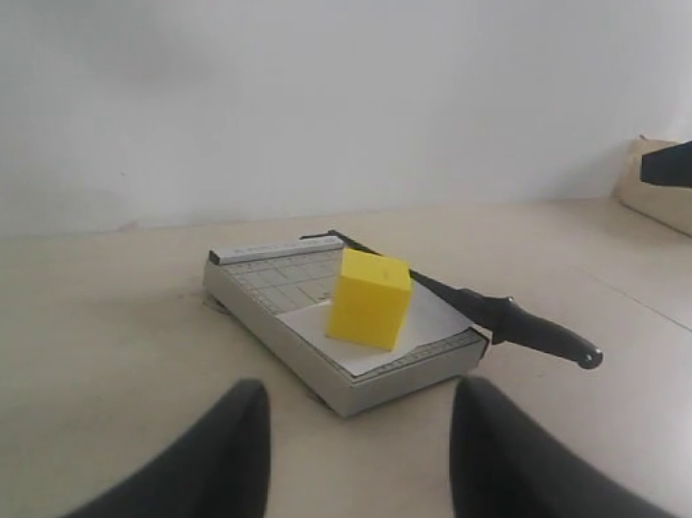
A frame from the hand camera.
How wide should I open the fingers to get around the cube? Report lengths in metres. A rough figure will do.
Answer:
The cube: about 0.06 m.
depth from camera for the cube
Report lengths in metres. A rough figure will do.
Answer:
It's roughly 0.52 m from the lens.
